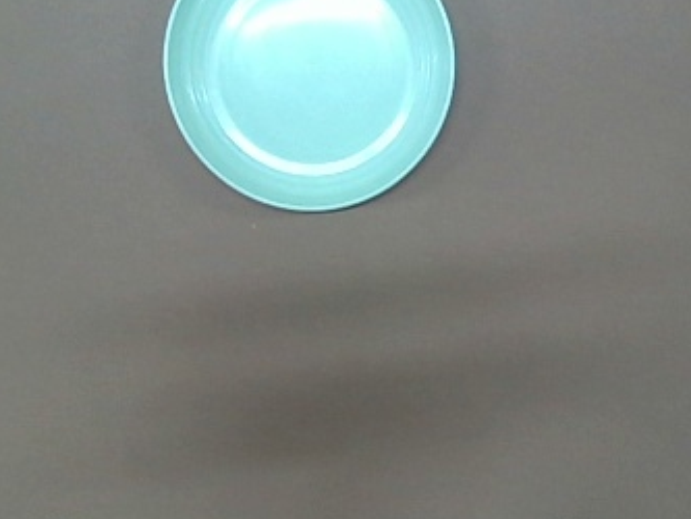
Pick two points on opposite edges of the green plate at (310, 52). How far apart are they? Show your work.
Physical size ≈ 19.6 cm
Edges: (164, 63), (453, 63)
Apparent size = 453 - 164 = 289 px
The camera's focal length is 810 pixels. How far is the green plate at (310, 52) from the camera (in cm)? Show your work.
Depth = focal length · physical size / apparent size = 810 · 19.6 / 289 = 54.9 cm
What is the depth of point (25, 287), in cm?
59.2
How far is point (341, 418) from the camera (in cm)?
61.5
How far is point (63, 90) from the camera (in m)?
0.567
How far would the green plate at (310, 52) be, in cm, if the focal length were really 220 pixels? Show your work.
Depth = focal length · physical size / apparent size = 220 · 19.6 / 289 = 14.9 cm
